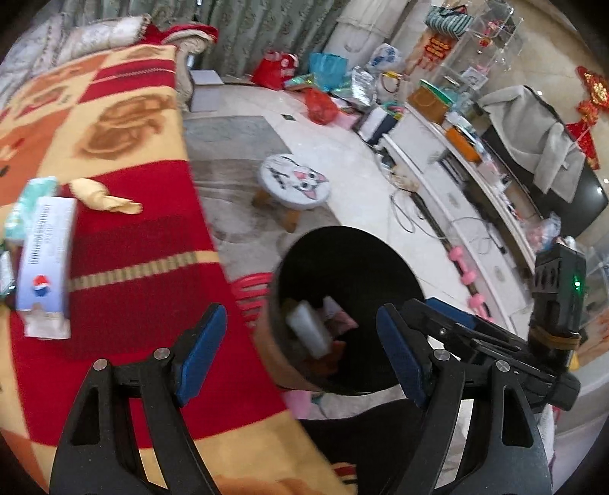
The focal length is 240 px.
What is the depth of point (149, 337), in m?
0.14
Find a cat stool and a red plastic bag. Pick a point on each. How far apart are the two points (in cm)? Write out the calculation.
Cat stool: at (299, 188), depth ≈ 77.4 cm
Red plastic bag: at (322, 109), depth ≈ 145.6 cm
Difference in the image plane ≈ 80.6 cm
Depth difference = 145.6 - 77.4 = 68.2 cm
Distance = √(difference in the image plane² + depth difference²) = √(80.6² + 68.2²) = 105.6 cm
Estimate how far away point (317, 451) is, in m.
0.14
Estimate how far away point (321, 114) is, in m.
1.48
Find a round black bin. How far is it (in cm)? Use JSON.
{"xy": [343, 263], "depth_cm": 33.3}
